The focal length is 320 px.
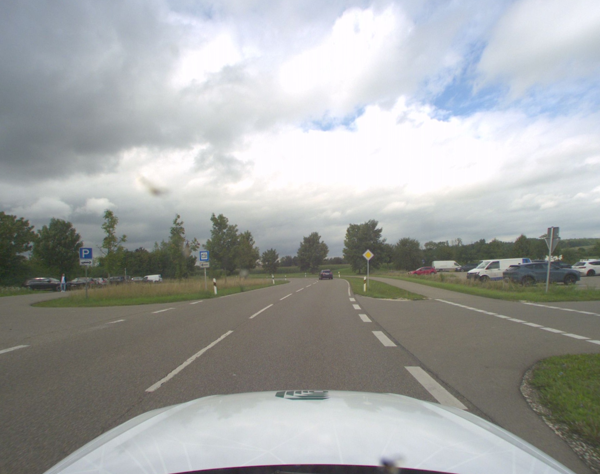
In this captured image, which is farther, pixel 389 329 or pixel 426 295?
pixel 426 295

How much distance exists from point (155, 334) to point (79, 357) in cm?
191

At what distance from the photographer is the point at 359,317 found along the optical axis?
32.3ft

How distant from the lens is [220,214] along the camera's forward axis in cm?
3359

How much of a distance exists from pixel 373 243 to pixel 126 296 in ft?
175

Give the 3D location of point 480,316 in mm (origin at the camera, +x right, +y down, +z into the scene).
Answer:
(5527, 2408, 9782)

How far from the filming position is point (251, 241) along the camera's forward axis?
48896 millimetres

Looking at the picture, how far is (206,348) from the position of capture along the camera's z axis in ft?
19.5

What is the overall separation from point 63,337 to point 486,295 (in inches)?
686

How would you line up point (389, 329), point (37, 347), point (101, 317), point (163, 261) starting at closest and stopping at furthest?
point (37, 347) → point (389, 329) → point (101, 317) → point (163, 261)

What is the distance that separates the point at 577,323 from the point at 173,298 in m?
16.0

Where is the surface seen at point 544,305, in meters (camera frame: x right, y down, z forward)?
(8.87, 2.48, 11.63)

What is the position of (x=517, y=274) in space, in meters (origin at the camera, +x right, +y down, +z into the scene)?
(14.44, 2.49, 21.49)

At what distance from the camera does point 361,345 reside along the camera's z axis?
6199 mm

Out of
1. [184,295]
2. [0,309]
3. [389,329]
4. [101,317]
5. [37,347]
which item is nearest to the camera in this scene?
[37,347]

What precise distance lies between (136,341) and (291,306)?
6927 millimetres

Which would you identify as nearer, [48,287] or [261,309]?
[261,309]

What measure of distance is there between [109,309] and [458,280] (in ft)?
89.9

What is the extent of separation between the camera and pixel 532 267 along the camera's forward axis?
2143 centimetres

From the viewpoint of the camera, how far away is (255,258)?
48.5 meters

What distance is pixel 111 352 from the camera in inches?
222

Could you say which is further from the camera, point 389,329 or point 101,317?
point 101,317

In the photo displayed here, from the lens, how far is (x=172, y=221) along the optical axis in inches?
1071
